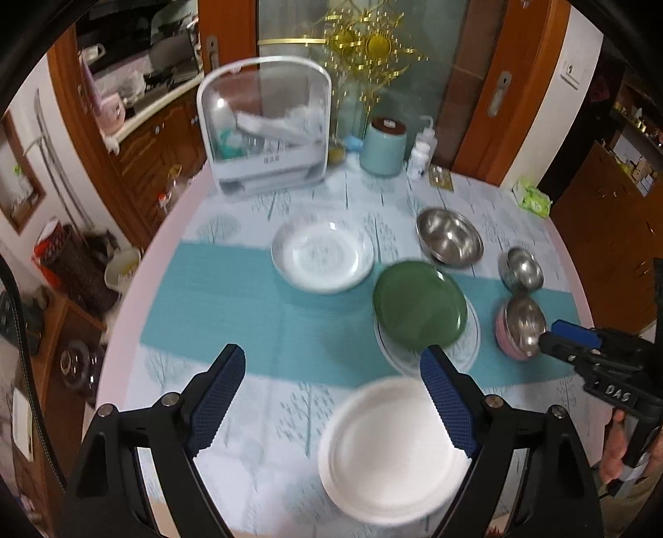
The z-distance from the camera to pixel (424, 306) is 0.420 m.
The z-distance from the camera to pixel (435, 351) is 0.103 m.
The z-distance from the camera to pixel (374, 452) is 0.296 m.
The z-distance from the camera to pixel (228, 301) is 0.402 m.
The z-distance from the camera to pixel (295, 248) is 0.463 m.
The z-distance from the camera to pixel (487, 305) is 0.434 m.
